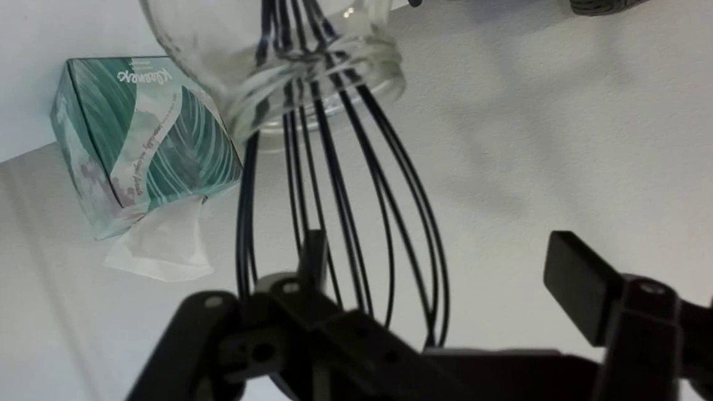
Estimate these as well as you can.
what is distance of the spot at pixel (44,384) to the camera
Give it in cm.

The distance between the lens and the spot at pixel (44,384) is 70.3 centimeters.

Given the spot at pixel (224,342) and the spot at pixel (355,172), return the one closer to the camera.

In the depth comparison of the spot at pixel (224,342) and the spot at pixel (355,172), the closer one is the spot at pixel (224,342).

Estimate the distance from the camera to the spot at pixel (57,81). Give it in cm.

The photo places the spot at pixel (57,81) at a depth of 39.5 centimeters.

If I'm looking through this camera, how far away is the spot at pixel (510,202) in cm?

Judging by eye, the spot at pixel (510,202) is 74.3 centimeters from the camera.

